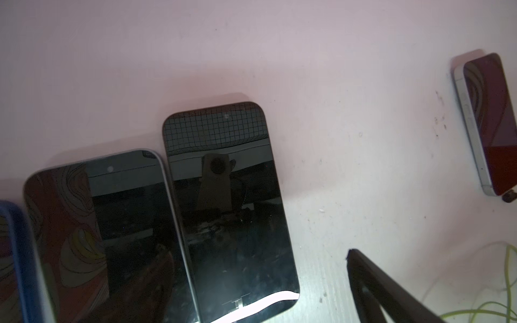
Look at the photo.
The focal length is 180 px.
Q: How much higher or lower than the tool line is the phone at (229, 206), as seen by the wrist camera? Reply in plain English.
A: You need 2 mm up.
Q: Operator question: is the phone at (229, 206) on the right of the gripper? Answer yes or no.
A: no
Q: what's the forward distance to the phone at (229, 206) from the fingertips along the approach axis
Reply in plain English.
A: 38 mm in the pointing direction.
